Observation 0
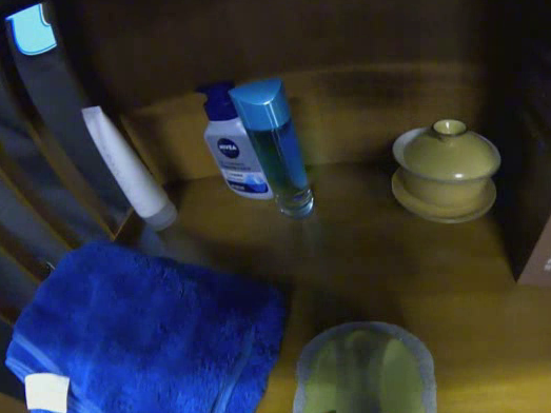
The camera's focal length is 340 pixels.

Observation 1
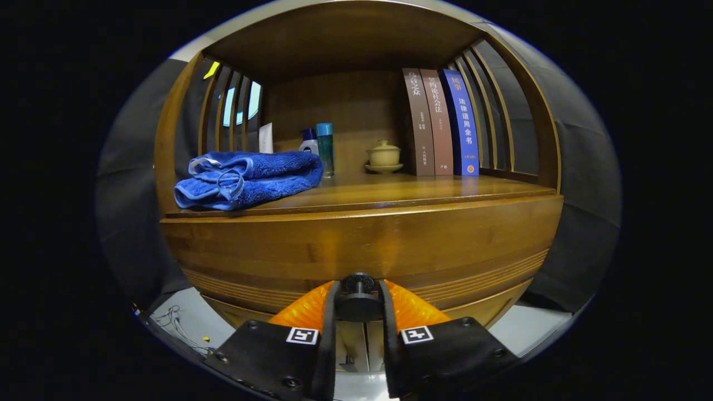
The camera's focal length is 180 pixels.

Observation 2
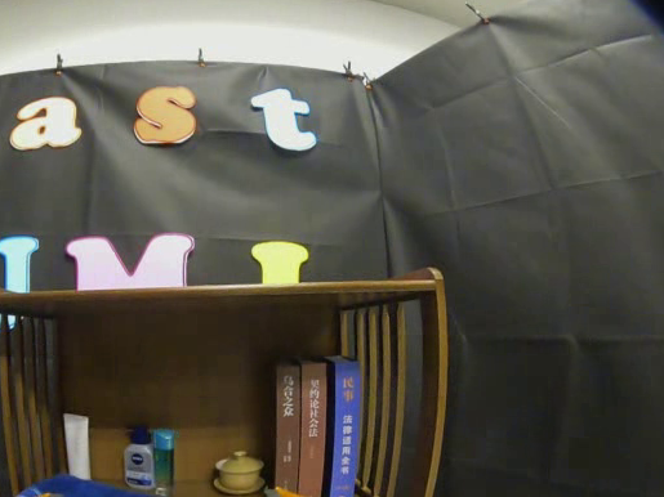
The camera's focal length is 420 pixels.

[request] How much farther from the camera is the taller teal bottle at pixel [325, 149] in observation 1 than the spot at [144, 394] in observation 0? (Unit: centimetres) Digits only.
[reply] 22.8
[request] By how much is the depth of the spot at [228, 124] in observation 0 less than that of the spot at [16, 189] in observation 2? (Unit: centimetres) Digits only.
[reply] 68.8
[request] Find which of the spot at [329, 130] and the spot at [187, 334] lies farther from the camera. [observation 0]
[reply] spot at [329, 130]
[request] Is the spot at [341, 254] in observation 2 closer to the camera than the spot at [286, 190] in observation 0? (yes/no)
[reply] No
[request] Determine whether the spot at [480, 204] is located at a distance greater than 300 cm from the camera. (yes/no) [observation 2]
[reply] No
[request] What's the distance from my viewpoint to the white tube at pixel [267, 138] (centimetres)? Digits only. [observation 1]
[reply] 36.8
